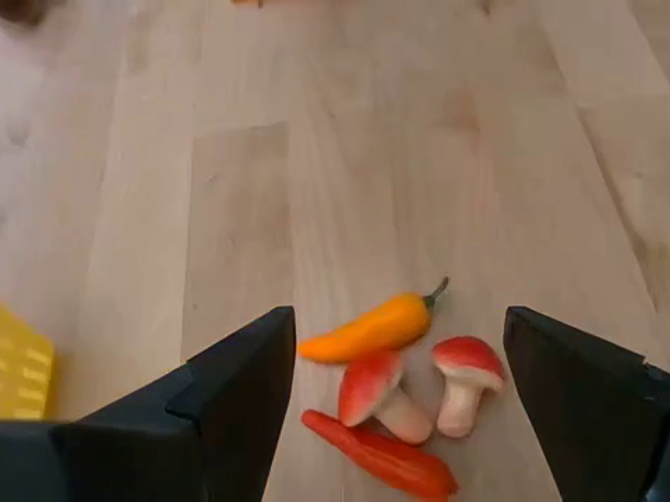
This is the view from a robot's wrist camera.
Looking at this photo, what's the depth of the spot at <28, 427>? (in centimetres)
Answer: 3.6
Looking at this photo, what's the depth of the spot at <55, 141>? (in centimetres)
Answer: 24.8
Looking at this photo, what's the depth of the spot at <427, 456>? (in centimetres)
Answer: 14.9
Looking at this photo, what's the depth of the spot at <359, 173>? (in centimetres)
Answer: 21.1
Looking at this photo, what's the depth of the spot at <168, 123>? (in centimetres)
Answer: 24.2
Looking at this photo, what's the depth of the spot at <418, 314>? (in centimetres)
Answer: 16.6
